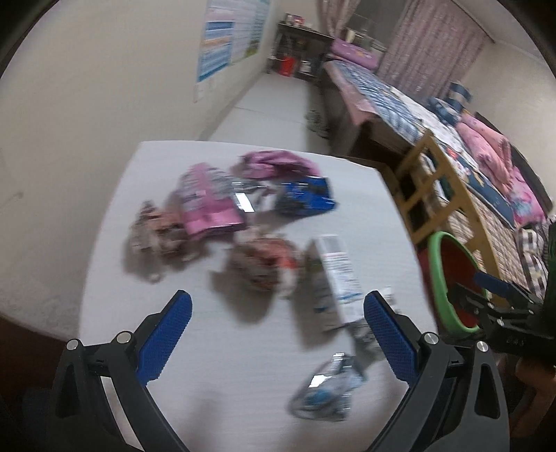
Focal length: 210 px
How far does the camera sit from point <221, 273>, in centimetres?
25.3 centimetres

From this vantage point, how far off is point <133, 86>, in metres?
0.349 metres

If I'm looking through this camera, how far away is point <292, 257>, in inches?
8.7 inches

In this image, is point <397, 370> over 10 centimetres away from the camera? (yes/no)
No

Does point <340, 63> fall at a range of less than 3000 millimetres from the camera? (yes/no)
Yes

